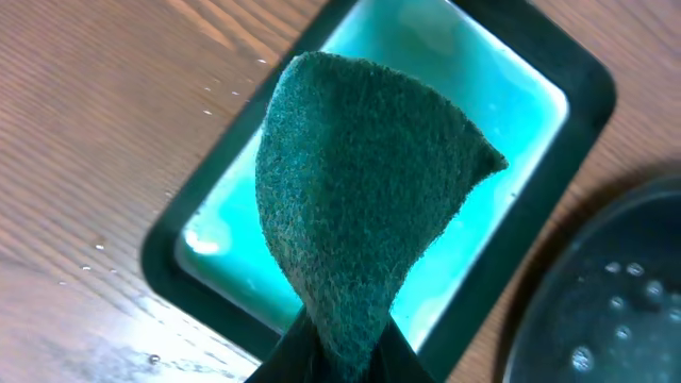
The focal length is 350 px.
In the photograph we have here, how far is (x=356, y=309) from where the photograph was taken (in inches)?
2.78

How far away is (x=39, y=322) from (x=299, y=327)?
22.5 centimetres

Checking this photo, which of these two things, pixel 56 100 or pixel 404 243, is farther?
pixel 56 100

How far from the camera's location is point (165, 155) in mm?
219

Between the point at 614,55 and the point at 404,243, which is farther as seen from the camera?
the point at 614,55

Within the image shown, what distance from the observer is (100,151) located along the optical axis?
0.700ft

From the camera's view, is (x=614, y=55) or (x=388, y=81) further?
(x=614, y=55)

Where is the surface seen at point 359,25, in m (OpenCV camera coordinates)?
(0.010, -0.114, 0.234)

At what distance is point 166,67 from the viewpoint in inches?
8.67

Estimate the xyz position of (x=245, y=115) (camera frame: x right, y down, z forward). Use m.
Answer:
(-0.061, -0.048, 0.213)

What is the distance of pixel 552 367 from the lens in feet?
0.821

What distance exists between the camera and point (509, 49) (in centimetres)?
24.6

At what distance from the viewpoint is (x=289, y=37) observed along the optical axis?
231mm

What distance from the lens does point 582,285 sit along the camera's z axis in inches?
10.02

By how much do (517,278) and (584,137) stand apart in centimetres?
10.9

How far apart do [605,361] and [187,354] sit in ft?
0.982

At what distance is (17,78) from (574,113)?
36.6 centimetres
